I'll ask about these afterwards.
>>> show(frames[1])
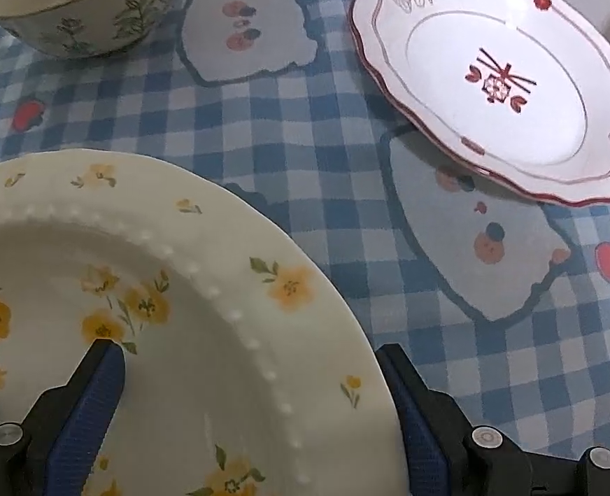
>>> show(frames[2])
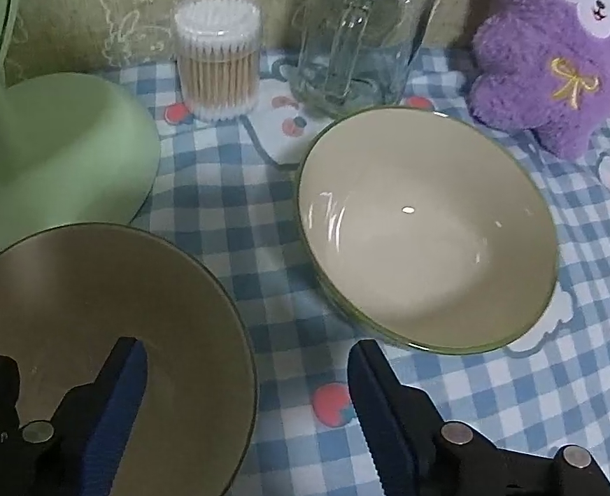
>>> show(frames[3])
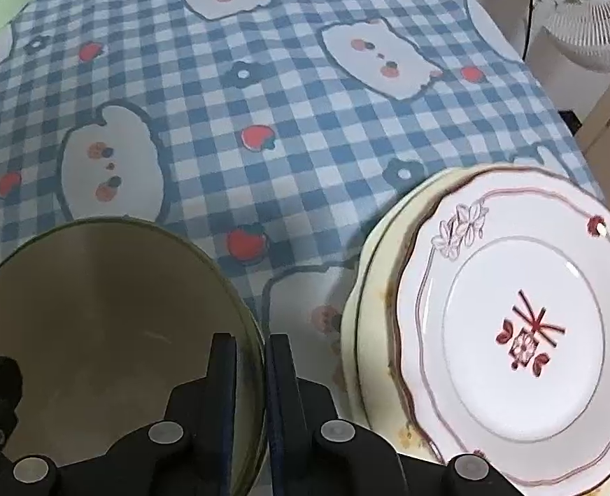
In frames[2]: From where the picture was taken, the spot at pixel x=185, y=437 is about 13.9 cm away.
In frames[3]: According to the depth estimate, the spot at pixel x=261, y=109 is 29.5 cm from the camera.
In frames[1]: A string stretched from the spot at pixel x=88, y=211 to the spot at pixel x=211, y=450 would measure 7.7 cm.
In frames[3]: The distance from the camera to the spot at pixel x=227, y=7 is 34.2 cm.
